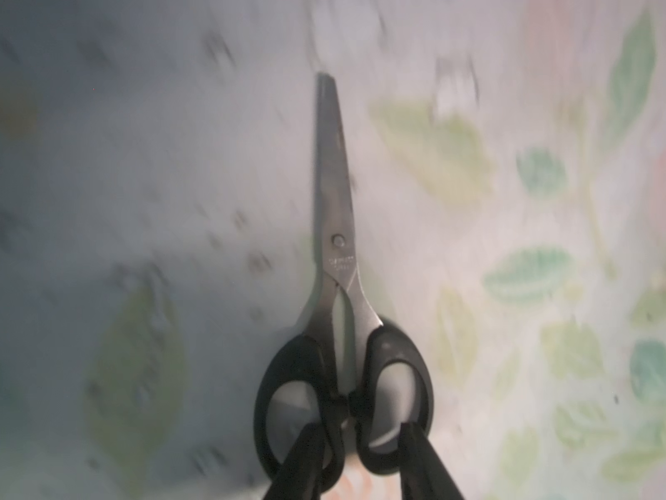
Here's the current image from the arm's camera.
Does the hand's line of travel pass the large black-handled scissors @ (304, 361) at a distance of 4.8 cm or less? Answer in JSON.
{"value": true}
